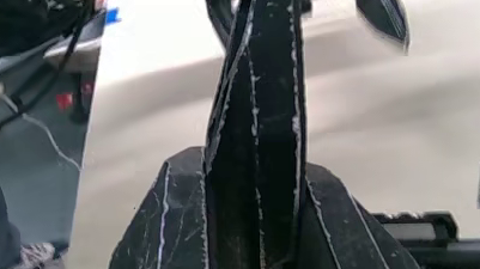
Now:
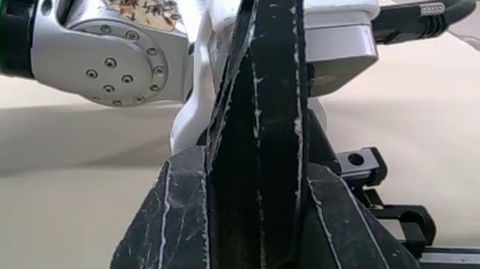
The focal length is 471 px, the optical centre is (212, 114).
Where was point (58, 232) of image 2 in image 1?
hidden
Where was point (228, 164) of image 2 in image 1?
on the gripper
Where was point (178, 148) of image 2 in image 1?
hidden
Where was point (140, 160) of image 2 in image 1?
hidden
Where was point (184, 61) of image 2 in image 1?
hidden
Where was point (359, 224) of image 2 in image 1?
on the gripper
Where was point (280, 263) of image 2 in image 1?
on the gripper
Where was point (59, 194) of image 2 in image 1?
hidden
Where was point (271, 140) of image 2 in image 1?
on the gripper
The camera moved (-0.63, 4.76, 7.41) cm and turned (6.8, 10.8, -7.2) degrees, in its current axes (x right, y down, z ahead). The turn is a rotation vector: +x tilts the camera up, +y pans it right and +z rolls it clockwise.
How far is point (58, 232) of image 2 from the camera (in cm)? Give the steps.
Match in image 1: hidden, so can't triangulate
Depth ≈ 20.7 cm
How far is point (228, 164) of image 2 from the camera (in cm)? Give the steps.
Match in image 1: it moves with the camera, so can't triangulate
Depth ≈ 7.3 cm
